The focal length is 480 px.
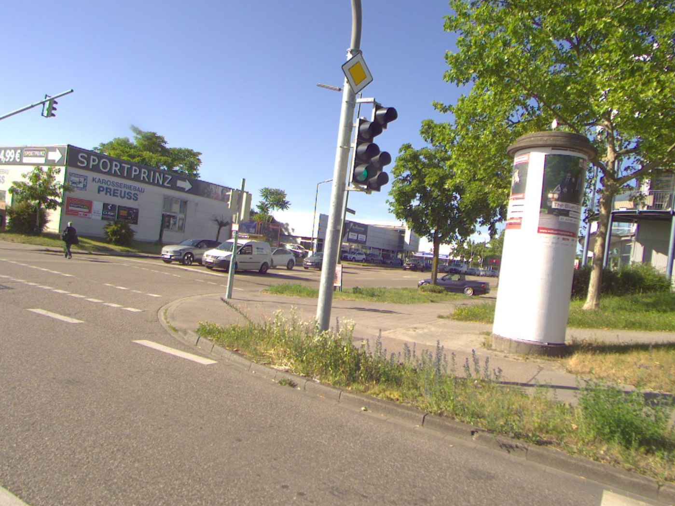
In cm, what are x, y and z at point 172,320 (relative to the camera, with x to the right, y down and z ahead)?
(-327, 128, 941)

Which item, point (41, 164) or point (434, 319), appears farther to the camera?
point (41, 164)

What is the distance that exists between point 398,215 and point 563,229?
15954mm

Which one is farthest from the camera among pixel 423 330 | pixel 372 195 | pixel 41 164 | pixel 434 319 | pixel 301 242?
pixel 301 242

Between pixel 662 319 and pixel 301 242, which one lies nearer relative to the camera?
pixel 662 319

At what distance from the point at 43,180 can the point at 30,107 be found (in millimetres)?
11289

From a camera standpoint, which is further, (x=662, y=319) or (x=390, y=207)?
(x=390, y=207)

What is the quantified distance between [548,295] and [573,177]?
2.18m

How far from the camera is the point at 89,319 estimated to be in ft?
27.3

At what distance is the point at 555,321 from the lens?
29.6 ft

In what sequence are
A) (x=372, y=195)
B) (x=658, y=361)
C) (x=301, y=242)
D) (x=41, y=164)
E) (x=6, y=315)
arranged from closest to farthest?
1. (x=372, y=195)
2. (x=6, y=315)
3. (x=658, y=361)
4. (x=41, y=164)
5. (x=301, y=242)

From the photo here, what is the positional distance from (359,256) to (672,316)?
182 feet

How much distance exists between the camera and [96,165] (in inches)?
1379

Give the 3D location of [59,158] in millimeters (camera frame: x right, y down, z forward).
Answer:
(-19792, -6457, 33846)

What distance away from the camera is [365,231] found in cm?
7401

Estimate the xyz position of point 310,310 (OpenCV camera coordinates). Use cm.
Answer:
(-74, 152, 1302)

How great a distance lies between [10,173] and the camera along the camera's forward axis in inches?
1458

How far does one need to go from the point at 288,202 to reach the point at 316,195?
3.34 m

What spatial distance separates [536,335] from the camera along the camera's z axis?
8.98m

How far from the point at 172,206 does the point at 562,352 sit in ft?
125

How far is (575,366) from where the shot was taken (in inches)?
323

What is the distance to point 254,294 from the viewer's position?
662 inches

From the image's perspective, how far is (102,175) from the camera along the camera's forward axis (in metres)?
35.7
